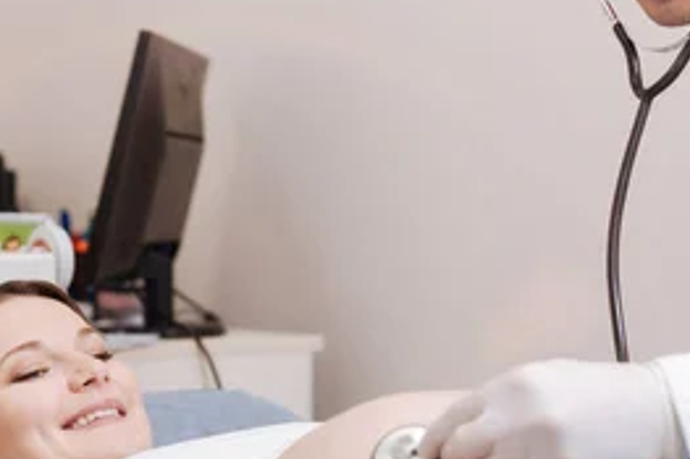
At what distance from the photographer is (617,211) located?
1.50 metres

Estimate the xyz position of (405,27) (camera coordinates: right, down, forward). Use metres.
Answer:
(0.09, -0.30, 2.54)

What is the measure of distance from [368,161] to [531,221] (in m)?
0.35

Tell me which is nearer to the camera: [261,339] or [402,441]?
[402,441]

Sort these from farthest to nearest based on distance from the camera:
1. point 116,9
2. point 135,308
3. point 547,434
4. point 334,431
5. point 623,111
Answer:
point 116,9, point 135,308, point 623,111, point 334,431, point 547,434

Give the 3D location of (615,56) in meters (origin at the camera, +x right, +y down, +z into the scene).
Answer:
(0.34, -0.22, 2.23)

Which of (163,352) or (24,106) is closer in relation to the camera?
(163,352)

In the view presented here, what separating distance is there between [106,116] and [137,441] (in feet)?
5.76

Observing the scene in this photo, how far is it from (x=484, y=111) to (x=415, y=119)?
139mm

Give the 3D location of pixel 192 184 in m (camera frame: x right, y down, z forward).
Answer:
(-0.25, -0.07, 2.78)

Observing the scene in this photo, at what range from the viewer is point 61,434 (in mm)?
1532

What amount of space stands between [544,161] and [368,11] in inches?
16.8

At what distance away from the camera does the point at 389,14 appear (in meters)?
2.57

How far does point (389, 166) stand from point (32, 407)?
113 cm

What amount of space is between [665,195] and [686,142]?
8 cm

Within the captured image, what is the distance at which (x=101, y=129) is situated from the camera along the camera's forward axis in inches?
129

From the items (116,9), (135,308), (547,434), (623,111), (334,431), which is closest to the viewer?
(547,434)

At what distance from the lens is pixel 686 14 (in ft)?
4.62

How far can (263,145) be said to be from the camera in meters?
2.84

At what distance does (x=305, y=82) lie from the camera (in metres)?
2.74

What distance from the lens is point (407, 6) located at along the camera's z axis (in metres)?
2.54

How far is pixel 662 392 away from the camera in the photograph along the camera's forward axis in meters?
1.08

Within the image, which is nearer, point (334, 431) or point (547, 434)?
point (547, 434)
